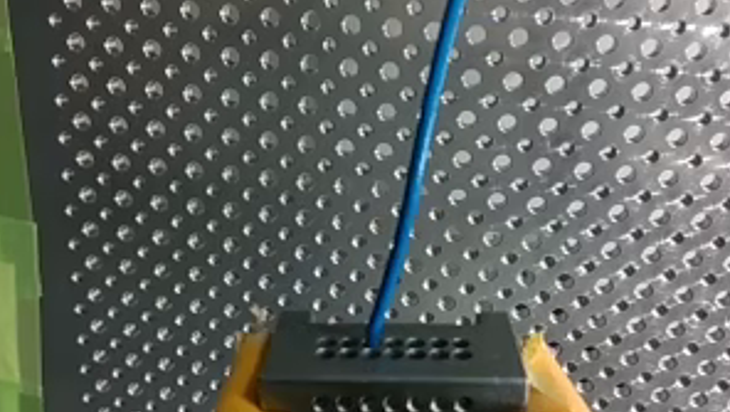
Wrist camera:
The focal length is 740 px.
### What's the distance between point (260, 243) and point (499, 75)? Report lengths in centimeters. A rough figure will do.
Around 15 centimeters.

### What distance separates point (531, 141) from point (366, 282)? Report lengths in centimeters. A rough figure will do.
Around 12 centimeters.

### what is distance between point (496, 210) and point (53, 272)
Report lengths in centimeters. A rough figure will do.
Around 25 centimeters.

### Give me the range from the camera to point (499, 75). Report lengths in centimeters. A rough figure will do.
Around 36 centimeters.

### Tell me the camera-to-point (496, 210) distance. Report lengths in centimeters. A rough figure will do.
Around 38 centimeters.

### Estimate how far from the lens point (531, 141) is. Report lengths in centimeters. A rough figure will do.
Around 37 centimeters.

